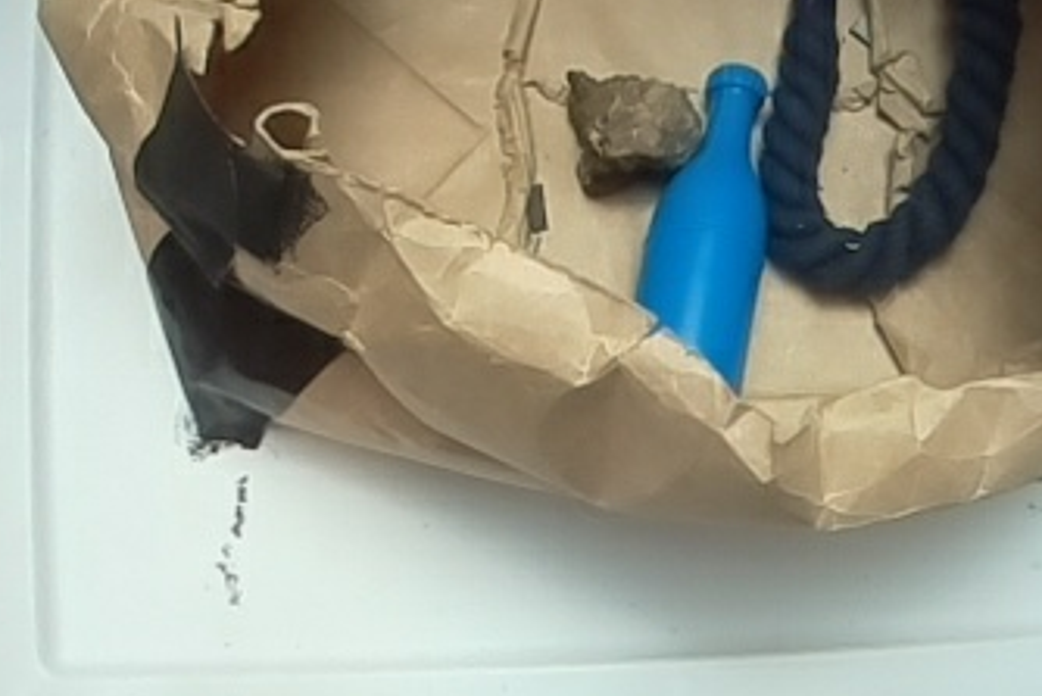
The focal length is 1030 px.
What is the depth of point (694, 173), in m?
0.28
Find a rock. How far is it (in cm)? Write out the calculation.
Location: (637, 129)
Edges: (575, 132), (700, 132)
Apparent span = 700 − 575 = 125 px
True span ≈ 3.4 cm
Distance from the camera = focal length × true span ÷ apparent span = 1030 × 3.4 ÷ 125 = 28.0 cm
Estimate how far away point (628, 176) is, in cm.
29.0
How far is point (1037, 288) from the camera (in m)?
0.28
